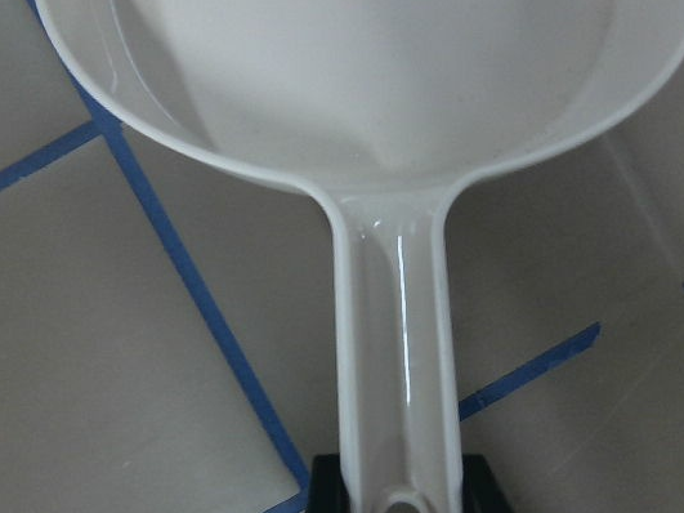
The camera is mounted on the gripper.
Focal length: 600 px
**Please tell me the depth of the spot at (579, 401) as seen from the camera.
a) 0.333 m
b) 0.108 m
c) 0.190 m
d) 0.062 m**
a

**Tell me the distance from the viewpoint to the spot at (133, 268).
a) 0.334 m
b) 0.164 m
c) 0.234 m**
a

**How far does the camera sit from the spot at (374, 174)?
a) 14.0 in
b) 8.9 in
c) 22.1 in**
b

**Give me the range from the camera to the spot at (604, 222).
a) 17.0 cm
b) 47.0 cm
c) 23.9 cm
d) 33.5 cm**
d

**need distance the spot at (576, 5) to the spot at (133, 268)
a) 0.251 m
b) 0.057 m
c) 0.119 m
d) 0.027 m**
a

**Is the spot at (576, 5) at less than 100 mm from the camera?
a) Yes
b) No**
b

